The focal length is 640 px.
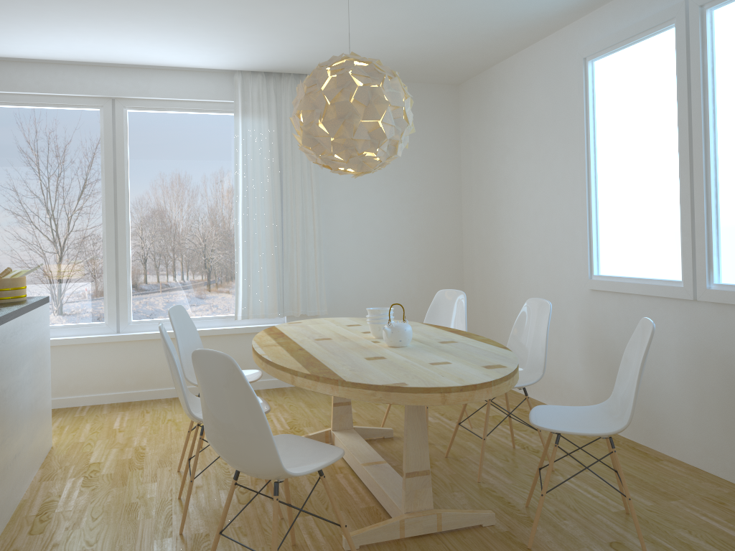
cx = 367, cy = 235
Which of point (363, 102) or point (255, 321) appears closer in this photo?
point (363, 102)

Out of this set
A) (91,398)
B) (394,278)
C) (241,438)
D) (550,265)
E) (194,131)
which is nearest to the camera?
(241,438)

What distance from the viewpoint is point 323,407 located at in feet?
15.7

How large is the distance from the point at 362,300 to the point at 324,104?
2.95m

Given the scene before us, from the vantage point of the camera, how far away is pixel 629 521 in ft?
9.09

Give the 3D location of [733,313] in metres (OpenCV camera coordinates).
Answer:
(1.81, 0.38, 3.14)

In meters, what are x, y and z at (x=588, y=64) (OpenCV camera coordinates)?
(1.44, -1.12, 4.14)

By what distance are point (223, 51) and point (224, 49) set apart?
57mm

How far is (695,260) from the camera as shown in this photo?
3.33 metres

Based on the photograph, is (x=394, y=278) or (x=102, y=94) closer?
(x=102, y=94)

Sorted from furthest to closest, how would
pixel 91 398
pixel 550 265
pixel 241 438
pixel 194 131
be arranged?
pixel 194 131 > pixel 91 398 > pixel 550 265 > pixel 241 438

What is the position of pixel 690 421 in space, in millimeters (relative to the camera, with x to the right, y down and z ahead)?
(1739, 1001, 3415)

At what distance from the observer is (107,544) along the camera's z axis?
8.76ft

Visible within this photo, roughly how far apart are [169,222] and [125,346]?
1066 millimetres

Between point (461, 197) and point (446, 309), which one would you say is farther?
point (461, 197)

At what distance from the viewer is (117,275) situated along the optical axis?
5.21 m

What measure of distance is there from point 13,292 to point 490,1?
3307 millimetres

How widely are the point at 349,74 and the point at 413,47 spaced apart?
1928 millimetres

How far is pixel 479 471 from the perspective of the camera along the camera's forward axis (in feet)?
10.7

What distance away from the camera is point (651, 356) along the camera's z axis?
12.1 feet

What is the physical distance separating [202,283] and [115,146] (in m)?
1.32

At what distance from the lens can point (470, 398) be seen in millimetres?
2284

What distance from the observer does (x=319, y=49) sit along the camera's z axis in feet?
15.8
